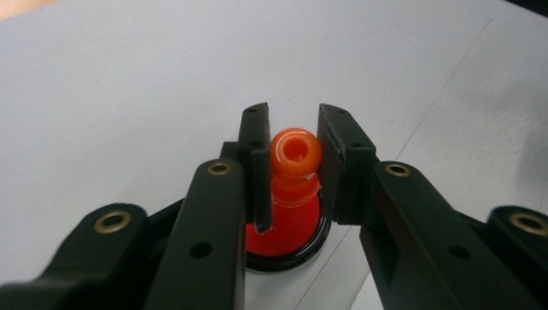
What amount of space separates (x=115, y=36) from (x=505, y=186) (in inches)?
12.17

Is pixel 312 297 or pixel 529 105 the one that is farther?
pixel 529 105

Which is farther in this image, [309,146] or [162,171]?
[162,171]

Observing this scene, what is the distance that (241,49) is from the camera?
232mm

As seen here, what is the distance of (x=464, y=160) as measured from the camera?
199mm

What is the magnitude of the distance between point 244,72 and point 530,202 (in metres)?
0.219

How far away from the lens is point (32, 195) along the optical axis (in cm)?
14.8

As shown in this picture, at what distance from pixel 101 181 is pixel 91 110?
55mm

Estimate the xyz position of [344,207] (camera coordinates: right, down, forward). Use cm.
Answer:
(2.2, 1.6, 8.7)

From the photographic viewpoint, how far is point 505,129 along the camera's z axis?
22.2 centimetres

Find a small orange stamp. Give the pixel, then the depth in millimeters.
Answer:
(295,155), 105 millimeters

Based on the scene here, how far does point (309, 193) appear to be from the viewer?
0.345 ft

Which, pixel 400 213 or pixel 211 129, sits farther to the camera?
pixel 211 129

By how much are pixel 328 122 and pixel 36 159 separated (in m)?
0.167

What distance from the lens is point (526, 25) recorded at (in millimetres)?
317

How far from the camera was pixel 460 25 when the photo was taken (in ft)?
0.980

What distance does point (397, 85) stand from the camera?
0.233m

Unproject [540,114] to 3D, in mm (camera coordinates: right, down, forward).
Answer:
(227, -35, 237)
